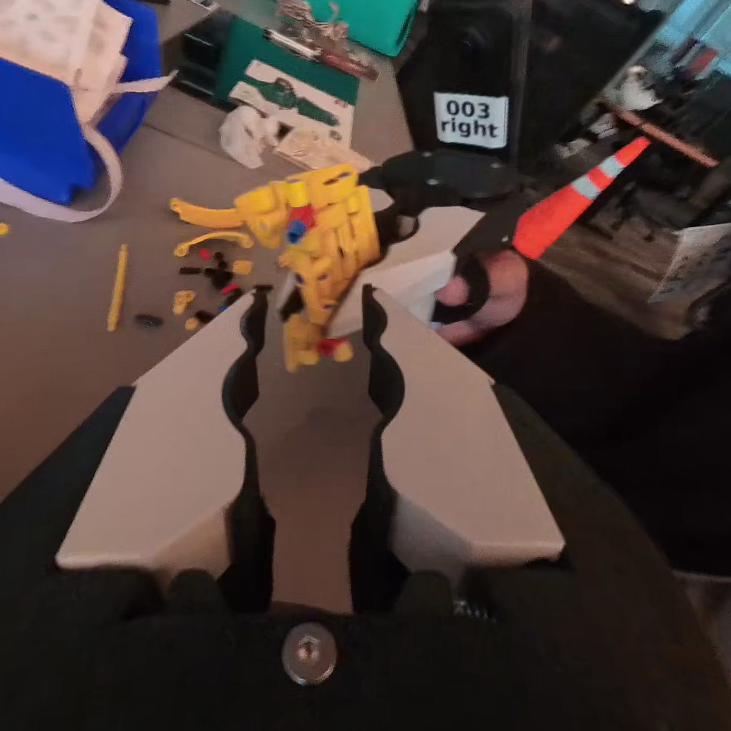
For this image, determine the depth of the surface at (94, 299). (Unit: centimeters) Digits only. 29.1
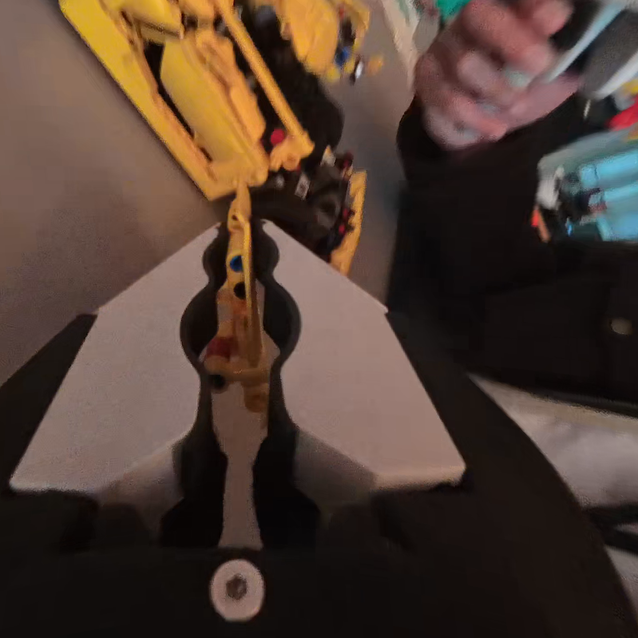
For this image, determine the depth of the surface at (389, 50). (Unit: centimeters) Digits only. 64.0
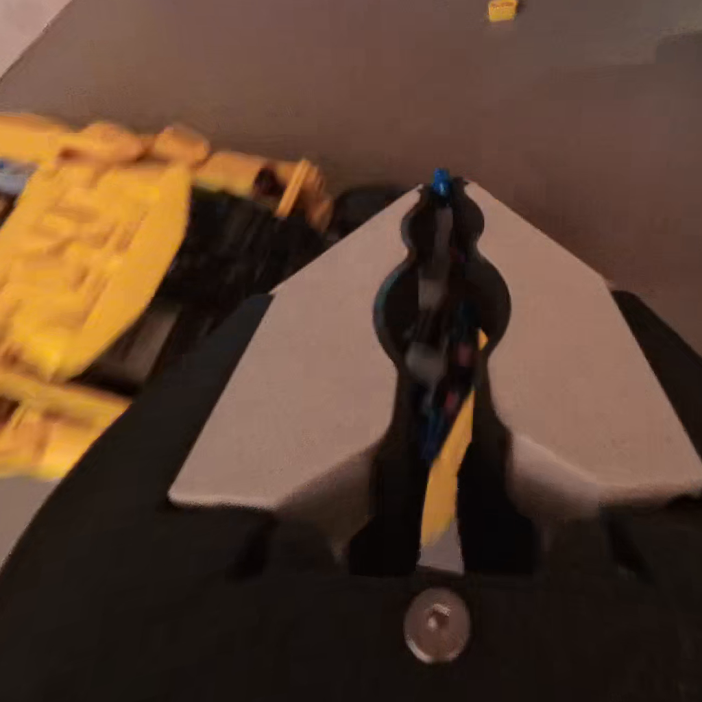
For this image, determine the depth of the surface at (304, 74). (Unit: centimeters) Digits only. 28.0
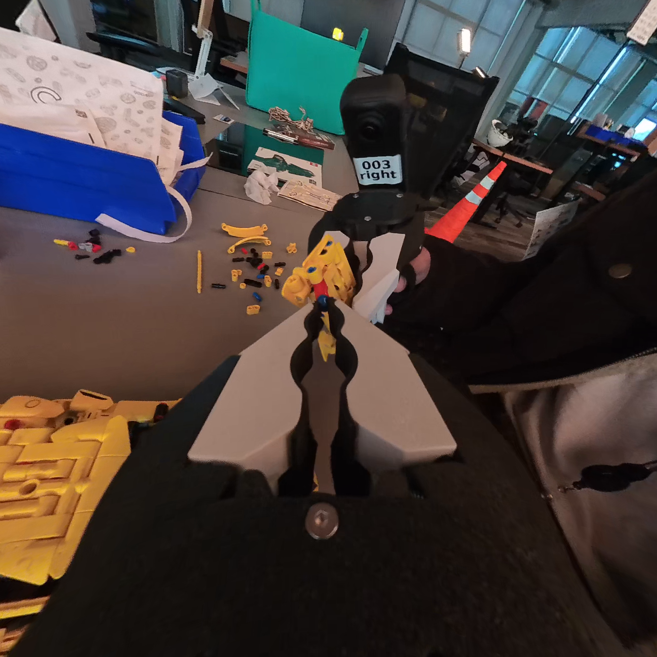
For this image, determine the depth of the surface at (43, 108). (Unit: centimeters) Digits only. 34.1
